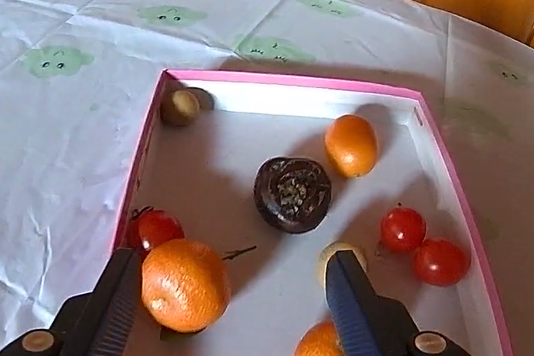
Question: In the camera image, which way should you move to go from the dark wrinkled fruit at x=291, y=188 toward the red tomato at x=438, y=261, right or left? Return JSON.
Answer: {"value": "right"}

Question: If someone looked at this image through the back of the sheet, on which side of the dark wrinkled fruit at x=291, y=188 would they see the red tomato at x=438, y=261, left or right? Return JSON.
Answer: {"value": "left"}

